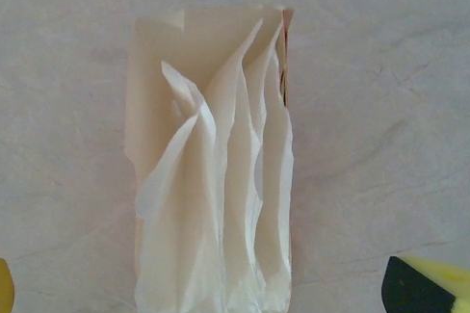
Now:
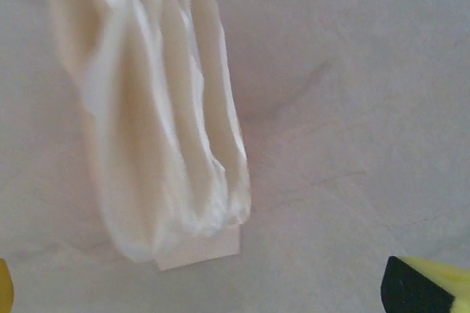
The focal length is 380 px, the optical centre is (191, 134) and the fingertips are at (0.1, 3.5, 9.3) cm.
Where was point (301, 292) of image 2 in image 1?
out of view
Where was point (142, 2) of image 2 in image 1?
[216, 115]
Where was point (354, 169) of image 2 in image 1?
[432, 239]
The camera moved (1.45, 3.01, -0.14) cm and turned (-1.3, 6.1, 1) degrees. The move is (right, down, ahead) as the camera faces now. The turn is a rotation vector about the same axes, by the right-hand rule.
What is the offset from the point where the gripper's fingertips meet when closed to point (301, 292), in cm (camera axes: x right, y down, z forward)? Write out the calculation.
Match in image 1: out of view, so can't triangulate
Depth by eye ≈ 20.6 cm
Right of the camera = (x - centre x) · depth / focal length = (301 - 191) · 20.6 / 380 = 6.0 cm
Down from the camera = (y - centre y) · depth / focal length = (292 - 134) · 20.6 / 380 = 8.6 cm
Offset = (right, down, depth) - fingertips = (6.0, 8.6, 20.6) - (0.1, 3.5, 9.3) = (5.9, 5.1, 11.3) cm
If I closed now, would that point be between the fingertips? no
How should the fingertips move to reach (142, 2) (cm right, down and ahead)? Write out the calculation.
Match in image 1: (216, 115)
Lens distortion: small
Corrected for the turn = (216, 115) rotated by (1.3, -6.1, -1) degrees = (175, 106)
Shift in y = 106 - 2 = 104 px
Pixels from centre = 106 - 134 = -28 px
Depth = (focal length · move down - pixels from centre · move ahead) / shift = (380 · 3.01 - (-28) · (-0.14)) / 104 = (1143.8 - 3.92) / 104 = 1139.88 / 104 = 11.0 cm
Right of the camera = (x - centre x) · depth / focal length = (142 - 191) · 11.0 / 380 = -1.4 cm
Down from the camera = (y - centre y) · depth / focal length = (2 - 134) · 11.0 / 380 = -3.8 cm
Offset = (right, down, depth) - fingertips = (-1.4, -3.8, 11.0) - (0.1, 3.5, 9.3) = (-1.5, -7.3, 1.7) cm
If I closed now, would that point be between the fingertips? no
